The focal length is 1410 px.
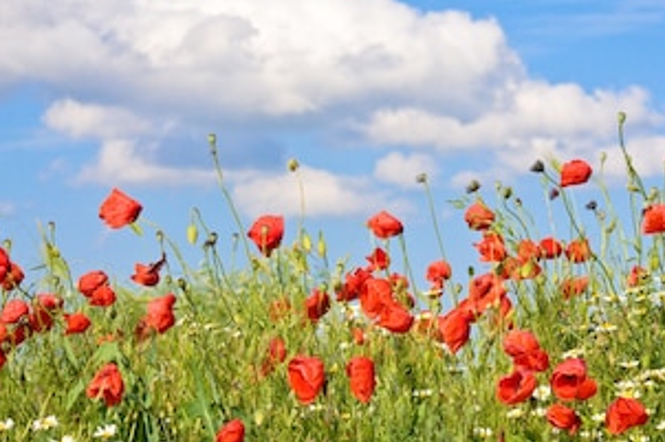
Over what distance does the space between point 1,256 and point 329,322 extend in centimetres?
156

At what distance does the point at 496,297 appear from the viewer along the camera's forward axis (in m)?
5.39

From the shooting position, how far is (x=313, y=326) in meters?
5.42

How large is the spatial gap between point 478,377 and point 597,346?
80 cm

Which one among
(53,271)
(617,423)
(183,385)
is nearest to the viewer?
(617,423)

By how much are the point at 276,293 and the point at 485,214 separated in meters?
1.00

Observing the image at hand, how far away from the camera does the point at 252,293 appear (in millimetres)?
6292

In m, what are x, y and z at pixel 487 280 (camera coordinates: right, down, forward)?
(0.62, 0.24, 5.57)

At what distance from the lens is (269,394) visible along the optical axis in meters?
4.19

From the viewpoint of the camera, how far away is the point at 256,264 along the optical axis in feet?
20.3

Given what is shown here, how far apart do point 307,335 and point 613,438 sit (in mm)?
1423

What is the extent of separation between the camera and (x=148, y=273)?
548 centimetres

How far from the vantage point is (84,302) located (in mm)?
6345

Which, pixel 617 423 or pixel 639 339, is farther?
pixel 639 339

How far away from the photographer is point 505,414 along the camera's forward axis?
4.52 m

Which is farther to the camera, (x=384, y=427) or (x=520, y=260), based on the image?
(x=520, y=260)

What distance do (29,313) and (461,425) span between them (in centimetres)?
160

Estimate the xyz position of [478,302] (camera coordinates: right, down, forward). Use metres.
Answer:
(0.58, 0.32, 5.52)

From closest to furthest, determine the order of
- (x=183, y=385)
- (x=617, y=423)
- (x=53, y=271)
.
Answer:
(x=617, y=423) → (x=183, y=385) → (x=53, y=271)

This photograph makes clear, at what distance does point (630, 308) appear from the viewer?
581cm

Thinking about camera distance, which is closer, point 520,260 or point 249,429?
point 249,429

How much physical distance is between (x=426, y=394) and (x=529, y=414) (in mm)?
351

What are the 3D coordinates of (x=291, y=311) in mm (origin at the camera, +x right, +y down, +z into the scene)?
(-163, 363, 5681)
